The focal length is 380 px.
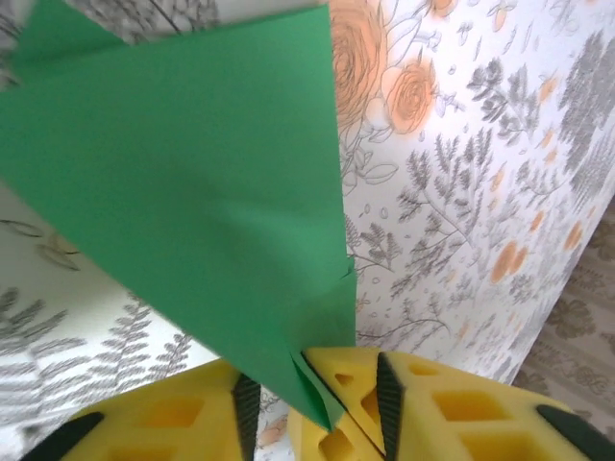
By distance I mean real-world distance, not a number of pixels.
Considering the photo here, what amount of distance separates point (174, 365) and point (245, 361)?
1.89 inches

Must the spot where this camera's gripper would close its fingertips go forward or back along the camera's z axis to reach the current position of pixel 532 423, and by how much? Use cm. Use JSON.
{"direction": "back", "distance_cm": 3.6}

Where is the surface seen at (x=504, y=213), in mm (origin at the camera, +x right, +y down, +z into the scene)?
(139, -13, 268)

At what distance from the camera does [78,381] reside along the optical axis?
0.101 metres

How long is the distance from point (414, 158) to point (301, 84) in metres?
0.076

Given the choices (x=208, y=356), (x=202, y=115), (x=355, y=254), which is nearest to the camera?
(x=202, y=115)

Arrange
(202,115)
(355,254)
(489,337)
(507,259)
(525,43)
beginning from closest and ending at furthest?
1. (202,115)
2. (355,254)
3. (525,43)
4. (507,259)
5. (489,337)

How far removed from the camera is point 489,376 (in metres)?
0.460

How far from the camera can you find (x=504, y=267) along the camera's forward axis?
32.0cm

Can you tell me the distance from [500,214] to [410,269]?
0.103 meters

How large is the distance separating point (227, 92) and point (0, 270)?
0.064 m

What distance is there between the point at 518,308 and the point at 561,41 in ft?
0.966

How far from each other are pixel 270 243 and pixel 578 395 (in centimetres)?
67.4

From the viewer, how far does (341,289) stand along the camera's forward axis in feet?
0.525

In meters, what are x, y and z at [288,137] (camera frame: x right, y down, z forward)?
(-0.007, -0.028, 0.111)

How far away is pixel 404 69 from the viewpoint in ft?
0.452

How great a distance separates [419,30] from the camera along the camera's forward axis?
0.135m

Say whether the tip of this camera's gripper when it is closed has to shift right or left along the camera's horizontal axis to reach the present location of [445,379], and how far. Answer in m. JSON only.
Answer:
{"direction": "right", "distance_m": 0.025}

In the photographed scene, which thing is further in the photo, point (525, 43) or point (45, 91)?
point (525, 43)

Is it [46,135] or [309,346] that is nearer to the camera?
[46,135]

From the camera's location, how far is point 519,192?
10.72 inches

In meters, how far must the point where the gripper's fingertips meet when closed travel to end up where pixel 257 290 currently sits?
0.036

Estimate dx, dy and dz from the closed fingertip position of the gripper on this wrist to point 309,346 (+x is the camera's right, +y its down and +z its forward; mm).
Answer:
(-2, 11, 55)

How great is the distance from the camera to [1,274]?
7.9 centimetres

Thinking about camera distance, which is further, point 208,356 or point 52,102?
point 208,356

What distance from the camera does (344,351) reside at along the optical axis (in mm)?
144

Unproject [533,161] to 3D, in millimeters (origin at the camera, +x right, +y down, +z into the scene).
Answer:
(160, -50, 267)
